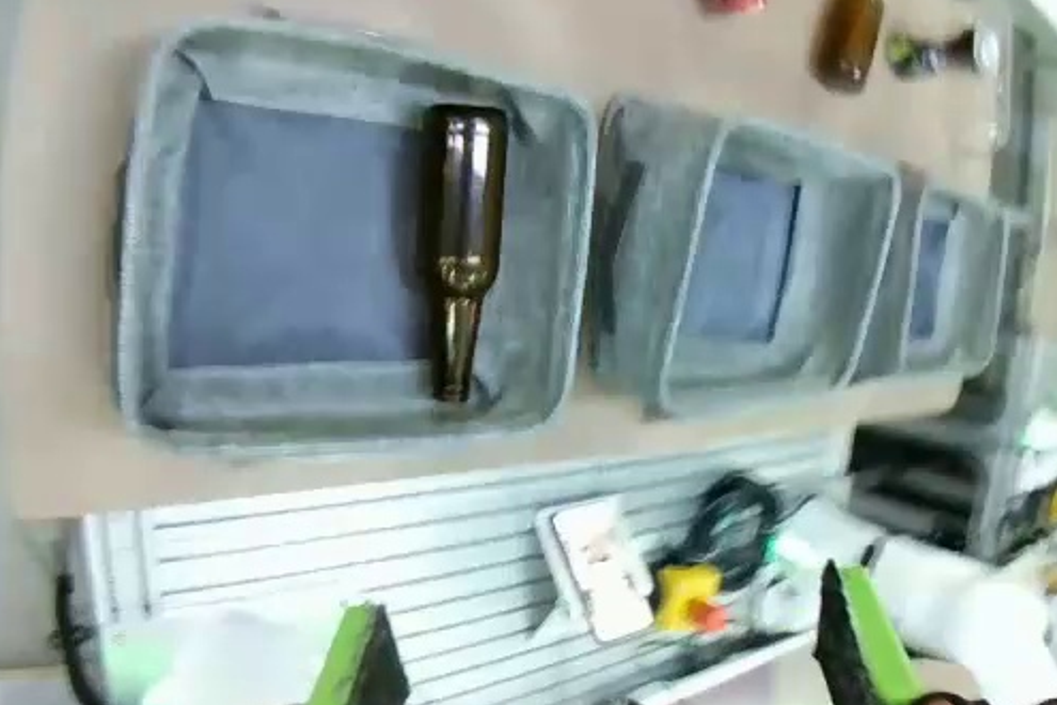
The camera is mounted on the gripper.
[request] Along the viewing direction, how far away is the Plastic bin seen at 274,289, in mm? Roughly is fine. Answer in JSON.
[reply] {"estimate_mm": 449}
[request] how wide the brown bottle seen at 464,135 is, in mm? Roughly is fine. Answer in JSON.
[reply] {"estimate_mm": 46}
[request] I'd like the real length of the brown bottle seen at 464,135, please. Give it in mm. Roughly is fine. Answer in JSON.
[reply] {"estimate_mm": 193}
